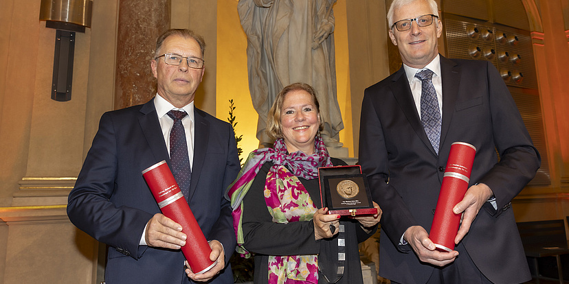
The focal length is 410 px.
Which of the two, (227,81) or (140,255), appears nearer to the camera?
(140,255)

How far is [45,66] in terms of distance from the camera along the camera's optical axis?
4.39 m

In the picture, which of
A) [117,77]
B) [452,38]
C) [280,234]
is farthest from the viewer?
[452,38]

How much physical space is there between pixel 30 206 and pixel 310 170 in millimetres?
3482

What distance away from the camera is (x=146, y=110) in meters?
1.89

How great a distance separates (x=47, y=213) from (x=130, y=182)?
2.93 m

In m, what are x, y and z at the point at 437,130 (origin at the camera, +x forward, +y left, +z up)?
(1.69, -0.63, 0.05)

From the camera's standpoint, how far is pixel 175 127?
186 cm

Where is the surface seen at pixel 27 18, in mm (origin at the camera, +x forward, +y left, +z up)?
(4489, 2816, 1350)

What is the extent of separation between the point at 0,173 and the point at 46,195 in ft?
1.81

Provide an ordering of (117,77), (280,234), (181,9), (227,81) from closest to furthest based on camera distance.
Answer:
(280,234) → (117,77) → (181,9) → (227,81)

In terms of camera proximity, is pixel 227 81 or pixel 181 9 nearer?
pixel 181 9

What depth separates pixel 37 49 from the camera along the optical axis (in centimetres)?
443

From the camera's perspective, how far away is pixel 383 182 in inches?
68.0

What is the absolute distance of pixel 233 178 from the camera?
6.52 ft

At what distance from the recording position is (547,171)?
29.2 ft

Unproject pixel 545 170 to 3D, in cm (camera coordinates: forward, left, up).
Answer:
(886, -561, -61)

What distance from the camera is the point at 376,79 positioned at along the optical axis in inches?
274

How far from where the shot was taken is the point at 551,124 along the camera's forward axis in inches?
360

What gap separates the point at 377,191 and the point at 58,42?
161 inches

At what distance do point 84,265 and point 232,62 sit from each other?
3.90m

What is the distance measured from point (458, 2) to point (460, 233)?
8.17m

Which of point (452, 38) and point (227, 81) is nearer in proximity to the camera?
point (227, 81)
